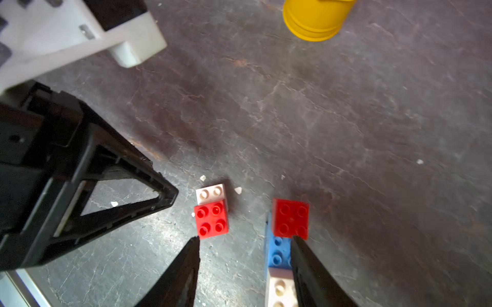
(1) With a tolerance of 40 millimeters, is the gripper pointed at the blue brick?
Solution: nope
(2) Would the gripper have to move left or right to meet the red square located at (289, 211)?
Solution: right
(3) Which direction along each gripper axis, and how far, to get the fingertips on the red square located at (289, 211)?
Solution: 42 millimeters to the right, 31 millimeters down, 58 millimeters forward
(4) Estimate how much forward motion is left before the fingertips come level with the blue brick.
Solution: roughly 53 millimeters
